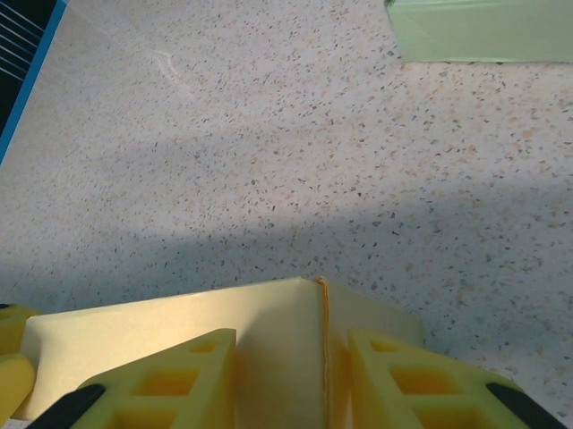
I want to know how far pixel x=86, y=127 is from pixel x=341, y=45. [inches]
13.2 in
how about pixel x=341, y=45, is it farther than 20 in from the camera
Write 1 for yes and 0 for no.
0
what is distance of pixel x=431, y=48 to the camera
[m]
0.195 m
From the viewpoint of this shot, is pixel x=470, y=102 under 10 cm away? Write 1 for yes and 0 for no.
0
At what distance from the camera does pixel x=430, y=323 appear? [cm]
16.5 cm
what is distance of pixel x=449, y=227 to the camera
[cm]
17.3 cm
